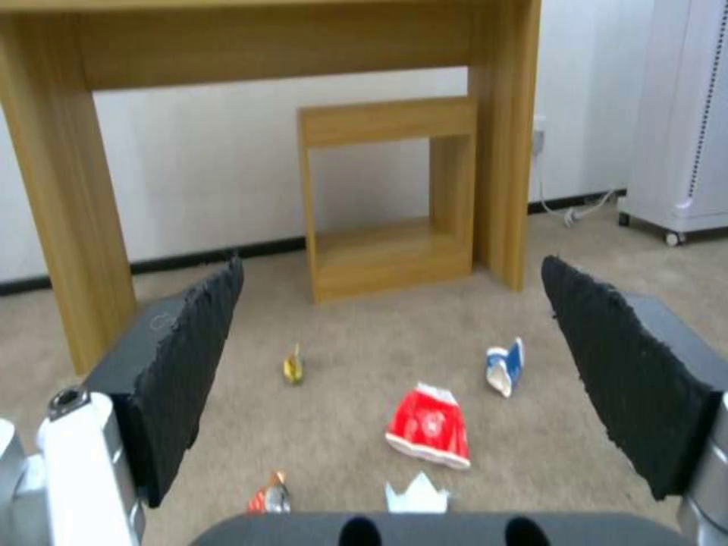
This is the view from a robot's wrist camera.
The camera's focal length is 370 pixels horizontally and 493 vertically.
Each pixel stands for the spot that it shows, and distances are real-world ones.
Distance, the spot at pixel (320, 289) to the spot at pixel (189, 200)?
2.3 feet
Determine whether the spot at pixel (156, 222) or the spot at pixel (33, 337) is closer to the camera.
the spot at pixel (33, 337)
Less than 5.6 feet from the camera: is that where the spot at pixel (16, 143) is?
yes
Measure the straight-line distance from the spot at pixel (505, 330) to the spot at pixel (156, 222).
4.6 feet
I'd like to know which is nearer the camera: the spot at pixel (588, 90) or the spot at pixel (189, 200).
the spot at pixel (189, 200)
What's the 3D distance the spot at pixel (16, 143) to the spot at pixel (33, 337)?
1.9 feet
